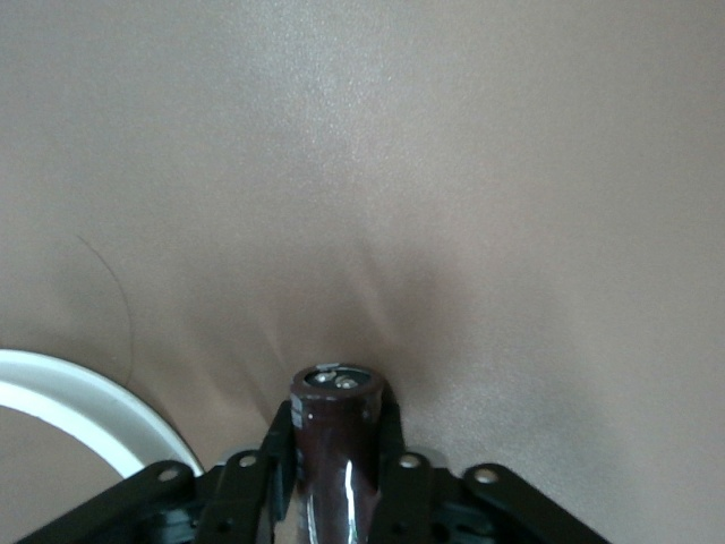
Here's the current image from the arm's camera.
Question: How far away does the point at column 683, row 409 sit from the point where this was shot (inches)? Answer in JSON.
Answer: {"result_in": 6.1}

Question: Would you say the capacitor located at column 338, row 422 or the point at column 559, row 253 is farther from the camera? Answer in JSON.
Answer: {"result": "point at column 559, row 253"}

Question: What's the length of the vector from the capacitor located at column 338, row 422 to the white curved strip located at column 78, row 410 (inches)? Answer in JSON.
Answer: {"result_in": 3.2}

Question: Check: the point at column 540, row 223 nearer than 4 inches to camera? Answer in JSON.
Answer: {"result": false}

